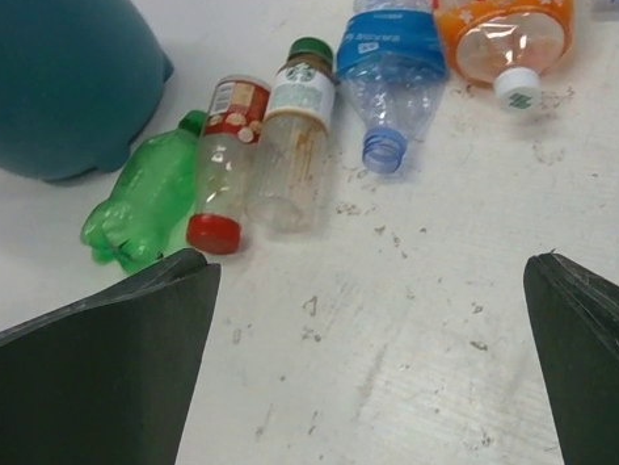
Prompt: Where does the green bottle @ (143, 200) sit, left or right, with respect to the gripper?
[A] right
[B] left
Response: B

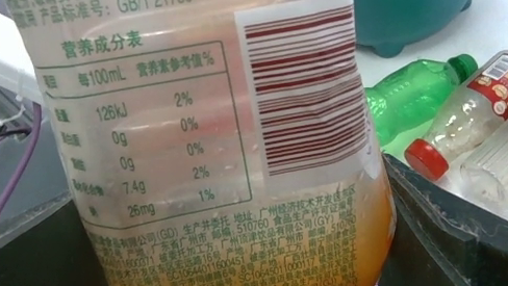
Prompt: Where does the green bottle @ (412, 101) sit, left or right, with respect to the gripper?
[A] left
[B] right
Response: B

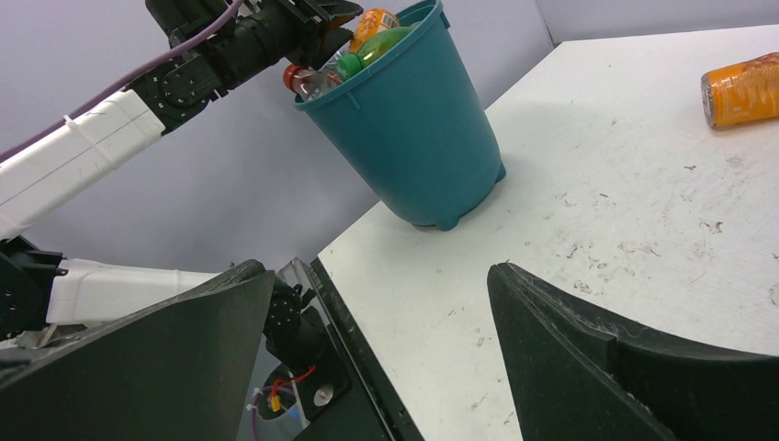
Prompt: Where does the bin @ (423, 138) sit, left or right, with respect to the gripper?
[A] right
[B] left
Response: A

